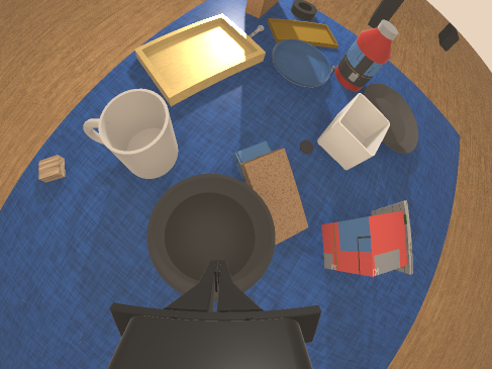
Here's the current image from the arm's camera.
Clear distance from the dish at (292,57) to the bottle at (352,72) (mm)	18 mm
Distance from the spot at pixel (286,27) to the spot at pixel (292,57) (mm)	84 mm
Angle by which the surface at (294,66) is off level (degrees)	0°
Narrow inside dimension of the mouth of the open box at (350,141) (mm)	59 mm
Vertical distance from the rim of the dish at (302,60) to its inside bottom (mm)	13 mm
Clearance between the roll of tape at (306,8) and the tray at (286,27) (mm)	18 mm
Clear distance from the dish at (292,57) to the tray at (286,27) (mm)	6 mm
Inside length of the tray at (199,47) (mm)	149 mm
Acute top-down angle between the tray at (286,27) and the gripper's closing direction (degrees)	8°
